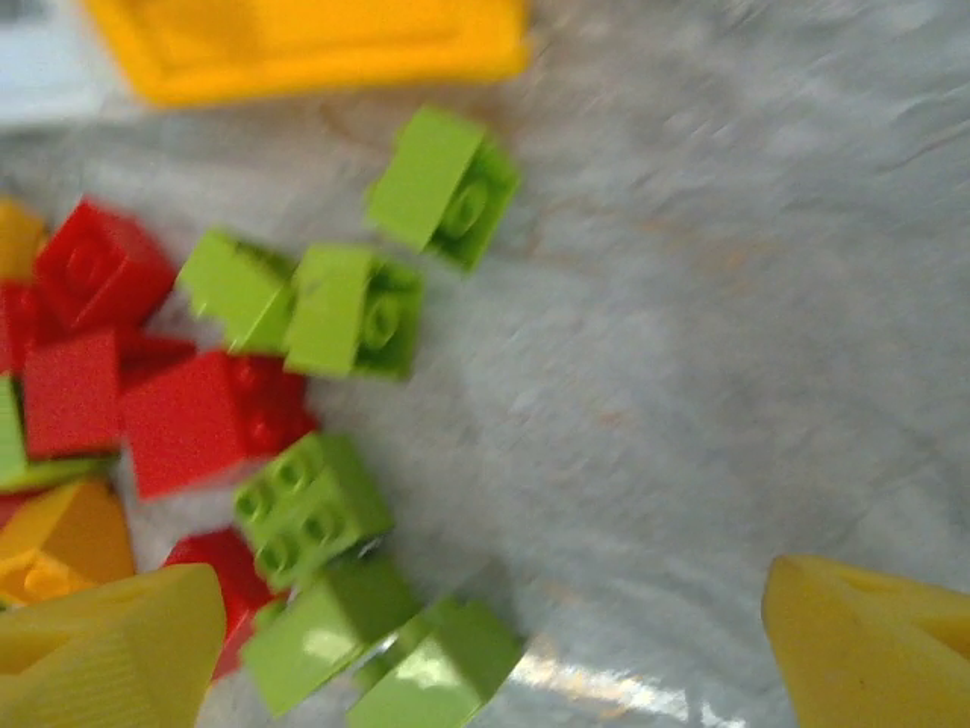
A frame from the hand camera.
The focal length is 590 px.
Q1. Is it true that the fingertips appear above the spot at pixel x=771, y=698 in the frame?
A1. yes

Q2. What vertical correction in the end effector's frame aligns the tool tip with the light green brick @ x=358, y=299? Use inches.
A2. up by 1.0

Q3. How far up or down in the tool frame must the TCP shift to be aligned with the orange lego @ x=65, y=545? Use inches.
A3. down by 2.2

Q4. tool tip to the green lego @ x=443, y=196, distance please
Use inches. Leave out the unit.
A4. 3.5

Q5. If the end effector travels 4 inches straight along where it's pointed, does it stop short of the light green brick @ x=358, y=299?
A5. no

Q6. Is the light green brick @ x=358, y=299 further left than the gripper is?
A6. yes

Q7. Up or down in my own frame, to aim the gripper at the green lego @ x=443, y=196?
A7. up

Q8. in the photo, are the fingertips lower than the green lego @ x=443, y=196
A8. yes

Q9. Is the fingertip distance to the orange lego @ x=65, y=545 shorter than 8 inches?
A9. yes

